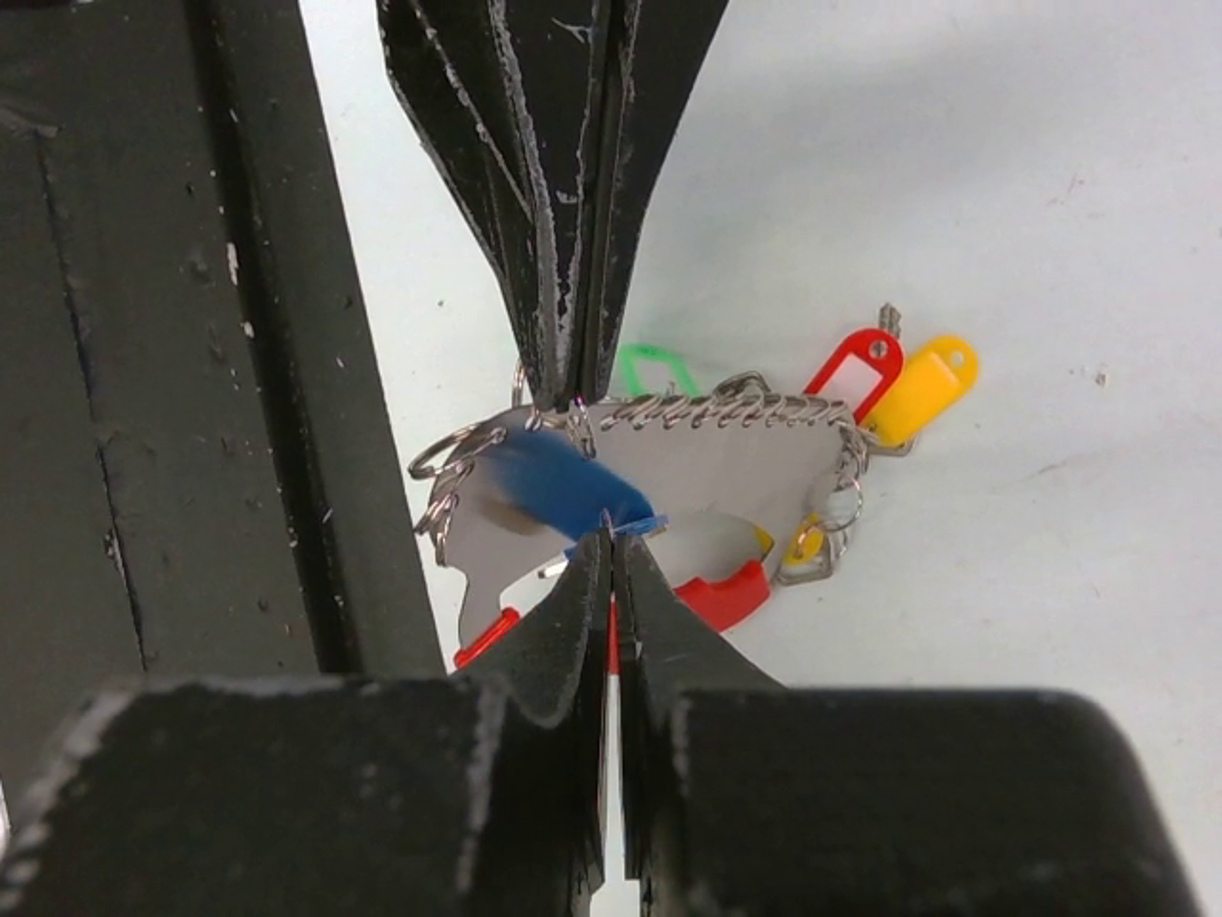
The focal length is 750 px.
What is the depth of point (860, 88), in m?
0.265
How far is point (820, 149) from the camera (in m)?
0.265
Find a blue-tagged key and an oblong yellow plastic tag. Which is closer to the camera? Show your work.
Blue-tagged key: at (562, 488), depth ≈ 15.9 cm
Oblong yellow plastic tag: at (940, 373), depth ≈ 25.7 cm
Depths: 15.9 < 25.7
Closer to the camera: blue-tagged key
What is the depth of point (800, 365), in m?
0.263
